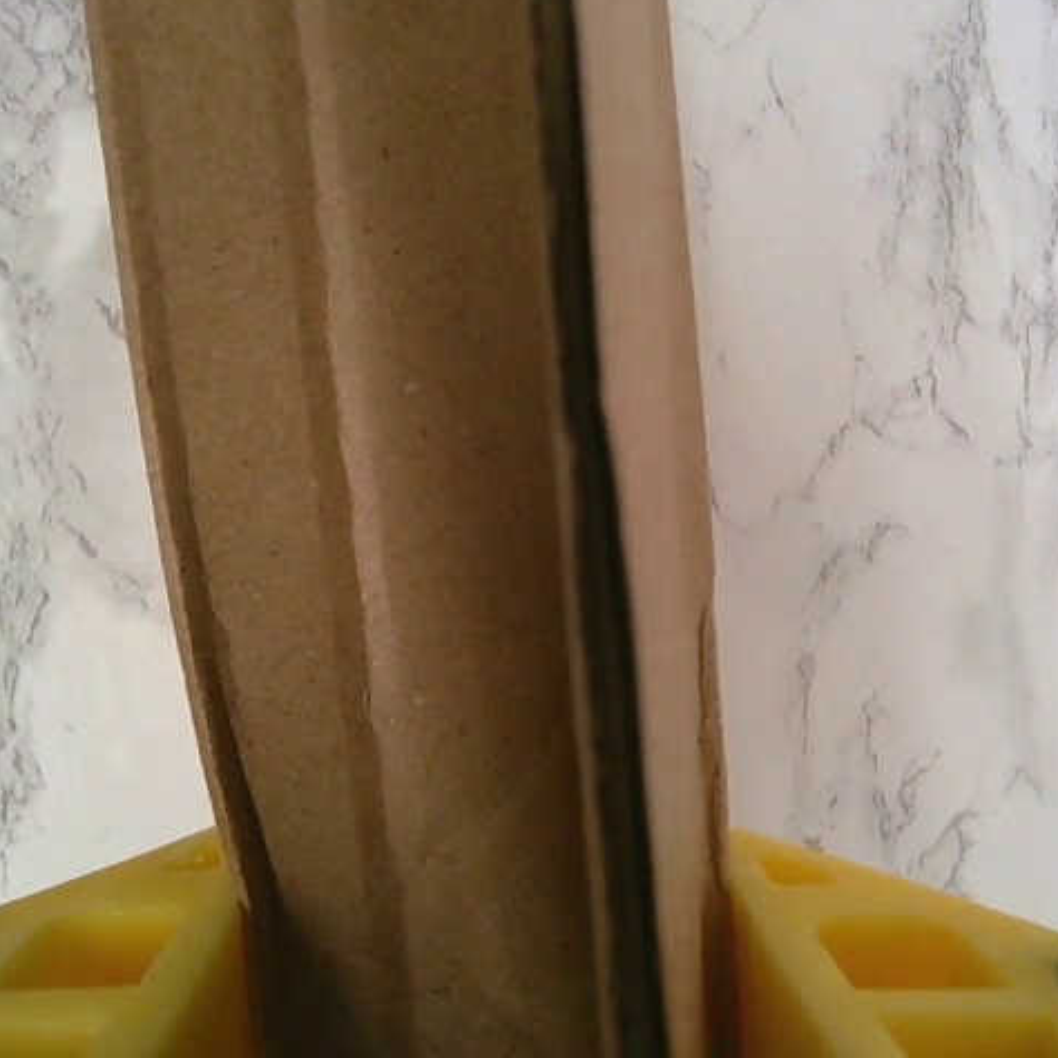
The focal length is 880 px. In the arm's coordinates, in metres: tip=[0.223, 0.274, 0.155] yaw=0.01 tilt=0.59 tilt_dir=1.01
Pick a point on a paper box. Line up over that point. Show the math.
Paper box: at (409, 434)
Going straight down, the gripper lands at: (502, 868)
Offset right in the picture: about -0.018 m
Offset up in the picture: about 0.041 m
Picture right, in the arm's axes = (cos(yaw), sin(yaw)) = (cos(0.01), sin(0.01)) = (1.000, 0.010)
Picture up, in the arm's axes = (-sin(yaw), cos(yaw)) = (-0.010, 1.000)
Move = offset right * picture right + offset up * picture up = -0.018 * (1.000, 0.010) + 0.041 * (-0.010, 1.000) = (-0.018, 0.041) m
Target = tip + move = (0.223, 0.274) + (-0.018, 0.041) = (0.205, 0.315) m
Distance to move = sqrt((-0.018)^2 + 0.041^2) = 0.045 m
Already lined up (within 0.02 m)? 0.045 >= 0.02, so no
